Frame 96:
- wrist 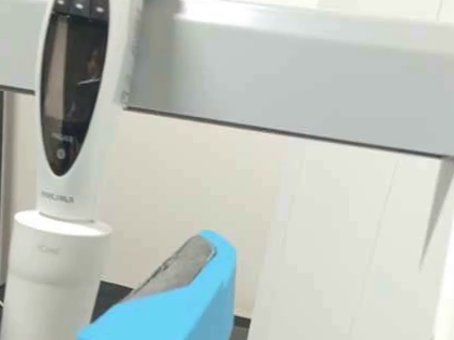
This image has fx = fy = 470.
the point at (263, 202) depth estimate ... 1005 mm
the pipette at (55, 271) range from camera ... 172 mm
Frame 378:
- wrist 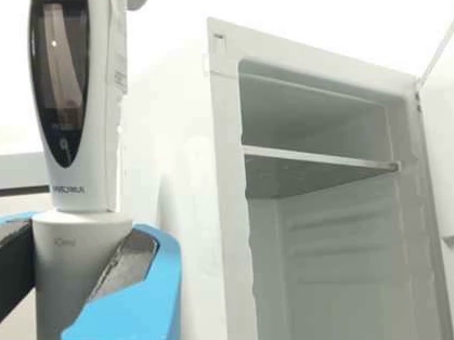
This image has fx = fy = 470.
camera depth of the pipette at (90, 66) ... 122 mm
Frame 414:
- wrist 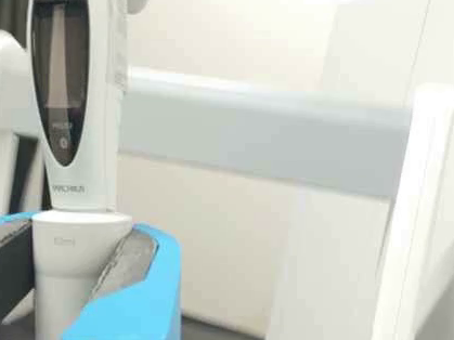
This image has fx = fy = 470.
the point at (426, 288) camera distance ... 318 mm
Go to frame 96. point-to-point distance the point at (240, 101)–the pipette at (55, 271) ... 97 mm
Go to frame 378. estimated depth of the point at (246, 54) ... 469 mm
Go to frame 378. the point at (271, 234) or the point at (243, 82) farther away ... The point at (271, 234)
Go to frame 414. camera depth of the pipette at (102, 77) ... 123 mm
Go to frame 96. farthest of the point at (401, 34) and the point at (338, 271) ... The point at (338, 271)
